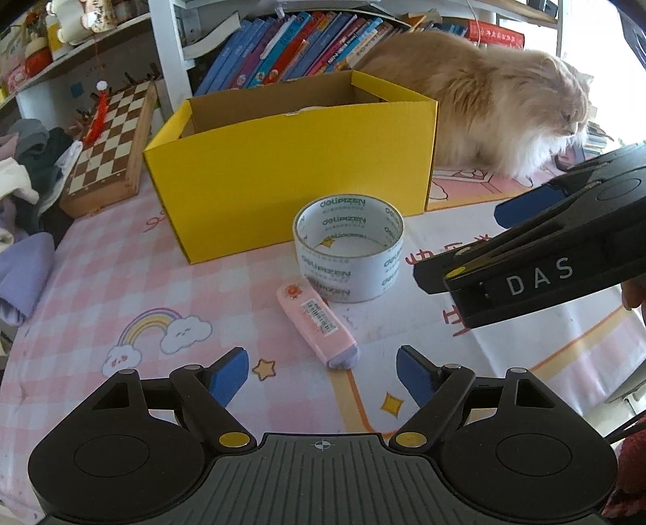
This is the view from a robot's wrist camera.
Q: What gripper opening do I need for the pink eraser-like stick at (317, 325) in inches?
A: About 1.0 inches
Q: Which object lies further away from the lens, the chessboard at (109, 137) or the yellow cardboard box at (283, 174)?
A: The chessboard
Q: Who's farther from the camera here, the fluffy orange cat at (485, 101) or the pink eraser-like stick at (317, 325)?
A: The fluffy orange cat
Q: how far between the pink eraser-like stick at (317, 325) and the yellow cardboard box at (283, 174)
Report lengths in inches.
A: About 4.7 inches
